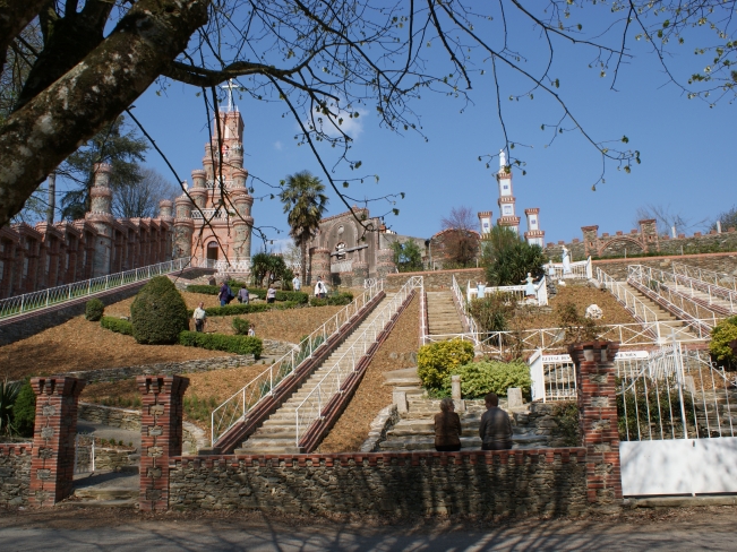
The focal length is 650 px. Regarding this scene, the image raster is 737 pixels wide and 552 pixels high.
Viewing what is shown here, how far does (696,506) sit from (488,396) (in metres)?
2.92

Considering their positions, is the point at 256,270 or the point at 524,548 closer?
the point at 524,548

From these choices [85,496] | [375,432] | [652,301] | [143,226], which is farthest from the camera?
[143,226]

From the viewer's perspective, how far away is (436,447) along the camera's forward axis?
9.64 m

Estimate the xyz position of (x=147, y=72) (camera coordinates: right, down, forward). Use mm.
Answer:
(-1075, -989, 3154)

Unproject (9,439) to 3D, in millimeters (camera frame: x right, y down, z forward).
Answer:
(-7152, 3260, 12893)

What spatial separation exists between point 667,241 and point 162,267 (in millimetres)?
36174

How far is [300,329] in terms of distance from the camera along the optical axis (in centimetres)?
2533

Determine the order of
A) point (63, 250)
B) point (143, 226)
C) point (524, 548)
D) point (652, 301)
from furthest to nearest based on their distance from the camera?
point (143, 226)
point (63, 250)
point (652, 301)
point (524, 548)

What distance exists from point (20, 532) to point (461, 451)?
606 cm

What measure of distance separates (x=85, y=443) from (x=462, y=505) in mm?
8025

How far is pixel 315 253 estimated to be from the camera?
4507cm

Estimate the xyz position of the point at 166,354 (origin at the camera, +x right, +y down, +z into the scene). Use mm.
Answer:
(-6723, 2625, 21615)

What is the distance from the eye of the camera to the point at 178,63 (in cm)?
443

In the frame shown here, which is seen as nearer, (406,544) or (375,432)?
(406,544)

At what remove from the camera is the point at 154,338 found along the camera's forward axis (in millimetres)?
23141

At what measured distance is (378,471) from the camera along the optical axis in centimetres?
909

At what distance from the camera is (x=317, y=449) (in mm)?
12822

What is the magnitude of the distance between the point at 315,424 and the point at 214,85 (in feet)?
32.3

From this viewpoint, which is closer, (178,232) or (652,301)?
(652,301)

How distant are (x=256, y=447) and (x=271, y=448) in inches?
13.0

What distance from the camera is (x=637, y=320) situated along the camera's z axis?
22088 mm

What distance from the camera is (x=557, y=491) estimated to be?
8586 mm
